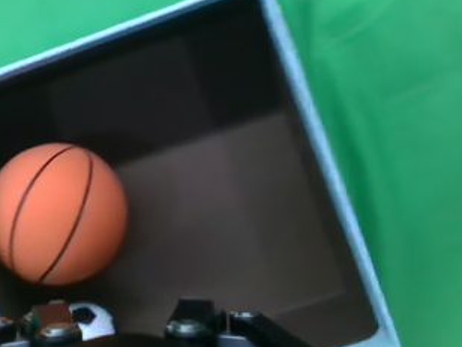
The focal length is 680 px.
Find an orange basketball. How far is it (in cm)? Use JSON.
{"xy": [56, 205], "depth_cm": 26.7}
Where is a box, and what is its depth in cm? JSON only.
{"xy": [176, 92], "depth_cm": 32.2}
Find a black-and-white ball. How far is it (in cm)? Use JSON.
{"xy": [92, 317], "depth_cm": 30.2}
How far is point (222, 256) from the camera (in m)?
0.321
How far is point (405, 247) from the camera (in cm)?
32.0
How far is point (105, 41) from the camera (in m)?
0.269
